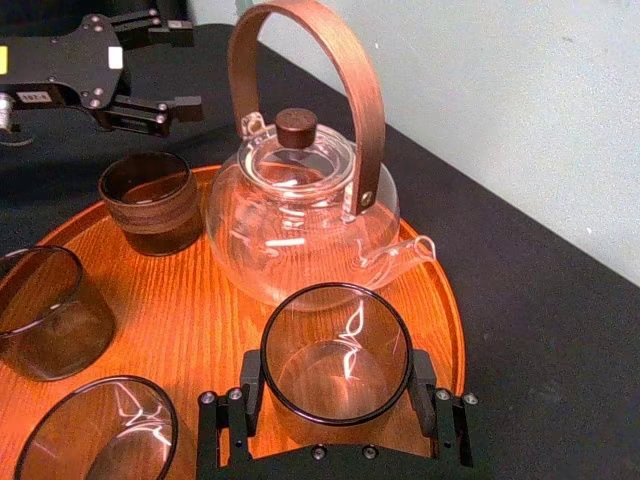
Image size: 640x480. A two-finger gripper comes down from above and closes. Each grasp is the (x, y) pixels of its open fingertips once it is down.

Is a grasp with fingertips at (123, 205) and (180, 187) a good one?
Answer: No

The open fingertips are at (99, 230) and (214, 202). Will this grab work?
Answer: Yes

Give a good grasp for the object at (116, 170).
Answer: [[98, 222], [209, 190]]

